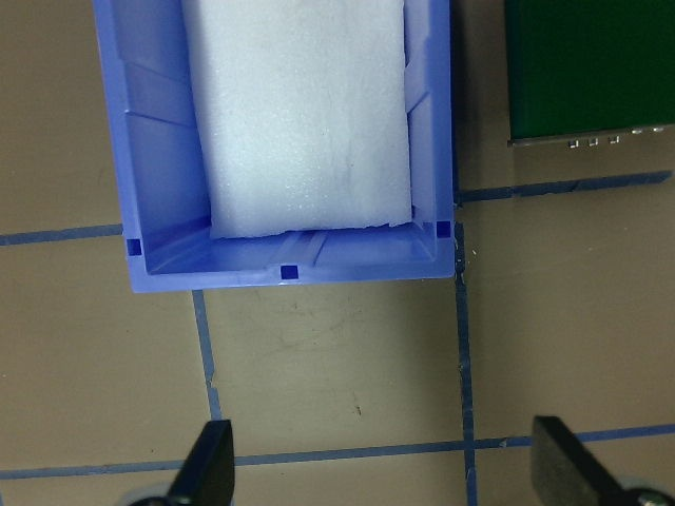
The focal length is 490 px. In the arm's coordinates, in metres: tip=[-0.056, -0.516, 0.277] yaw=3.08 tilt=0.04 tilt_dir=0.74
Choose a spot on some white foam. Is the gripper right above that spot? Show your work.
White foam: at (299, 78)
Where the gripper would land: (364, 273)
Gap right in the picture ≈ -0.048 m
Gap up in the picture ≈ 0.162 m
Picture right, in the arm's axes = (cos(yaw), sin(yaw)) = (cos(3.08), sin(3.08)) = (-0.998, 0.062)
Picture up, in the arm's axes = (-sin(yaw), cos(yaw)) = (-0.062, -0.998)
Move = gap right * picture right + gap up * picture up = -0.048 * (-0.998, 0.062) + 0.162 * (-0.062, -0.998) = (0.038, -0.165) m
Target = tip + move = (-0.056, -0.516) + (0.038, -0.165) = (-0.018, -0.681) m
Distance to move = sqrt(0.038^2 + (-0.165)^2) = 0.169 m
Lined up (within 0.02 m)? 0.169 >= 0.02, so no
